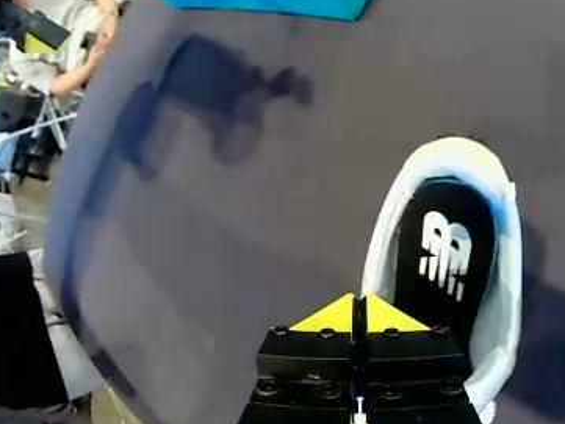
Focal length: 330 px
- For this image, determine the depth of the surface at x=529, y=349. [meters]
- Estimated at 0.192 m.
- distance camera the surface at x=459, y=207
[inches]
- It's roughly 6.1 in from the lens.
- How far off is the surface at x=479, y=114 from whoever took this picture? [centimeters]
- Somewhere near 22.7 cm.
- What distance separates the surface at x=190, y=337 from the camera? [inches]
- I'd estimate 14.5 in.
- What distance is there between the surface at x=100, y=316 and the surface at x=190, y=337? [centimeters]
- It comes to 24.2 cm.
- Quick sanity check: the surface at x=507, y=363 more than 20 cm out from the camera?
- No
